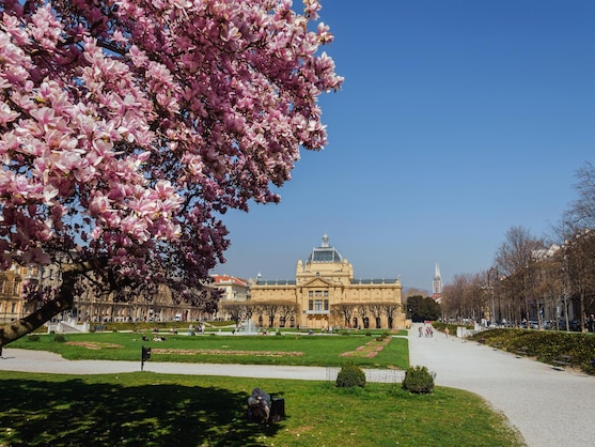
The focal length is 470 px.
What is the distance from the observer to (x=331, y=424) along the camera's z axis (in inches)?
464

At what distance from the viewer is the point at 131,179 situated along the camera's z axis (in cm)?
391

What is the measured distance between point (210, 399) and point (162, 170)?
9070mm

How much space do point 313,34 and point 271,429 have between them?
902cm

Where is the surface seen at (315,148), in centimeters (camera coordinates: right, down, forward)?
(25, -103, 641)

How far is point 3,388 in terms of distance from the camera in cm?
1674

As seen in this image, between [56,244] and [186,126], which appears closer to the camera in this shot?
[186,126]

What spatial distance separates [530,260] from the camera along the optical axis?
55.3 meters

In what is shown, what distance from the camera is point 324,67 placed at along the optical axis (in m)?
5.77

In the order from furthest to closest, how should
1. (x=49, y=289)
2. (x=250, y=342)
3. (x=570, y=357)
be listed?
(x=250, y=342), (x=570, y=357), (x=49, y=289)

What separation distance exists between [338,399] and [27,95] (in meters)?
13.8

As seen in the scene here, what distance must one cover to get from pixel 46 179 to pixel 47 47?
1.92 metres

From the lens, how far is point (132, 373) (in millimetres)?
21858

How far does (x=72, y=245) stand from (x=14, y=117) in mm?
6362

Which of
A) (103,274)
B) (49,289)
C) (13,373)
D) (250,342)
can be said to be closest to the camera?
(103,274)

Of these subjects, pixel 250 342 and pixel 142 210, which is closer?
pixel 142 210

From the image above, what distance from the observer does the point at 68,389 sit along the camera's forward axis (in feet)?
54.6

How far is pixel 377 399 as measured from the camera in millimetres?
15277

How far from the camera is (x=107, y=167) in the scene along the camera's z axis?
3.69 metres

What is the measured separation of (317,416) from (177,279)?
5.50 metres

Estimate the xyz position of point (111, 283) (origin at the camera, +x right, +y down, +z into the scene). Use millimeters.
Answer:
(-3230, 1049, 8206)

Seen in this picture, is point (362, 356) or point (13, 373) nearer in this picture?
point (13, 373)

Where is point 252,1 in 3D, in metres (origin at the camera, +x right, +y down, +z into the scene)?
(-0.54, -2.67, 5.67)
